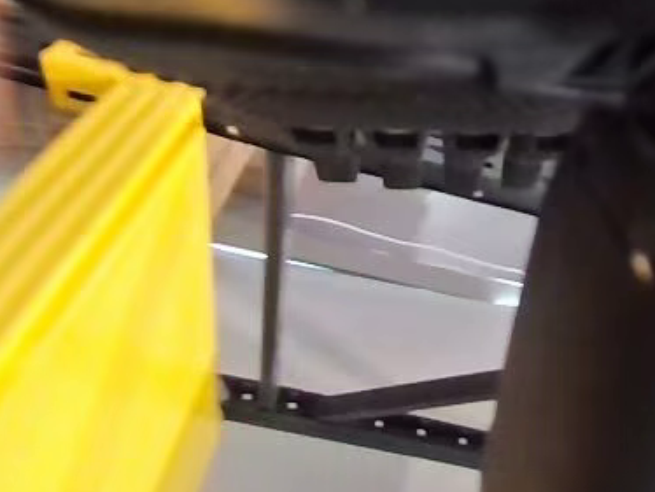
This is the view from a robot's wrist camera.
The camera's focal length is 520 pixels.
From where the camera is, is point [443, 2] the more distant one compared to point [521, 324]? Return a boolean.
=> false
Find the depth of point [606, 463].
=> 50 mm
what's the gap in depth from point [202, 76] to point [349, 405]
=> 615 mm
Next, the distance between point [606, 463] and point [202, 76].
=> 61 mm
